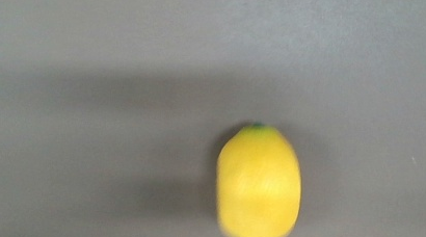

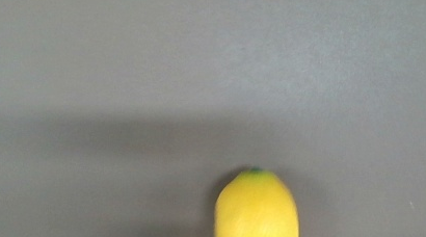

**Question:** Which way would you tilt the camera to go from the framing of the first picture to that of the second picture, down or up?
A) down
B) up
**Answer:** B)

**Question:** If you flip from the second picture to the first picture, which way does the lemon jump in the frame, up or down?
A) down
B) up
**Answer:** B)

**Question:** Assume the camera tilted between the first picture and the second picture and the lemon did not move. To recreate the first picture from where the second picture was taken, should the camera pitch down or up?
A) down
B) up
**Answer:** A)

